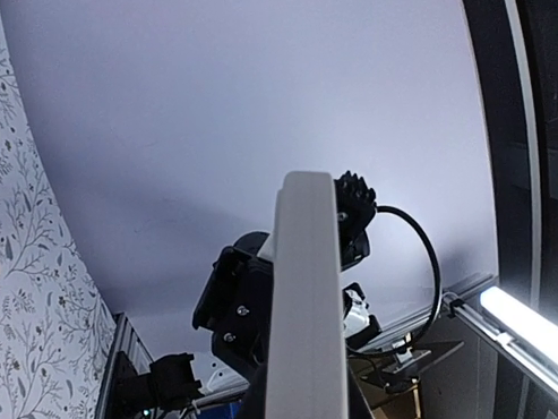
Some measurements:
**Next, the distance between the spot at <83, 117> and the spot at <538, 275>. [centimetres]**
approximately 271.6 centimetres

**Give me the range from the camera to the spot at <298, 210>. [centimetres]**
approximately 8.7 centimetres

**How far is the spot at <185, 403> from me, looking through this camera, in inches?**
approximately 22.2 inches

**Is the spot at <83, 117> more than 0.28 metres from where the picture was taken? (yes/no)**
yes

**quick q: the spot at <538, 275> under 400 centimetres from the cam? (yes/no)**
yes

